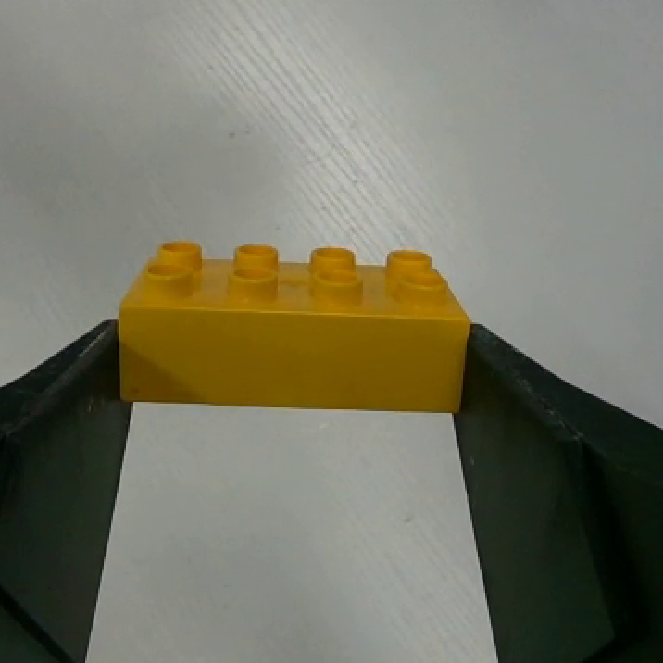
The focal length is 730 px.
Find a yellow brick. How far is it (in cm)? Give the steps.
Pixel: (252, 330)
Edge pixels: (119, 320), (467, 333)
Size in the image = √((467 - 119)² + (333 - 320)²) = 348 px
Physical size ≈ 6.2 cm
Depth = focal length × physical size / size in the image = 730 × 6.2 / 348 = 13.0 cm
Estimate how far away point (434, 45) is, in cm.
37.5
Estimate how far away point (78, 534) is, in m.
0.110
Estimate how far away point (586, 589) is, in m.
0.077
